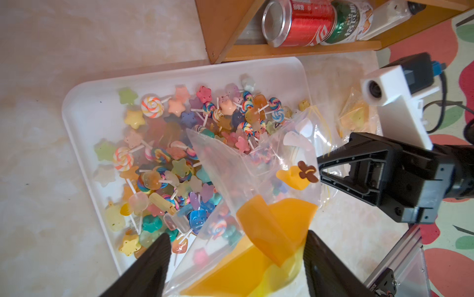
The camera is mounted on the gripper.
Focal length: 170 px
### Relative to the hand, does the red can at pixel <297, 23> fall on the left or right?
right

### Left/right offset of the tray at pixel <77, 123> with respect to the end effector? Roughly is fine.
left 18 cm

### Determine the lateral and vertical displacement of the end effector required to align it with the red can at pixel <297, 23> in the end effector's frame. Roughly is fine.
right 9 cm, then up 13 cm

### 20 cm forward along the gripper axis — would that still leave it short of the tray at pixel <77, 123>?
no

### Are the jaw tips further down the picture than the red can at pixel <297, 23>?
yes

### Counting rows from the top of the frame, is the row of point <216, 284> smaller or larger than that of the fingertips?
larger

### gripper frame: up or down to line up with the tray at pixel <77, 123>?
up

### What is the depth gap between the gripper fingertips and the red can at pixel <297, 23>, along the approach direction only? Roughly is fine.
23 cm

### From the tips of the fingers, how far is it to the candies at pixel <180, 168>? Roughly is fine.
12 cm

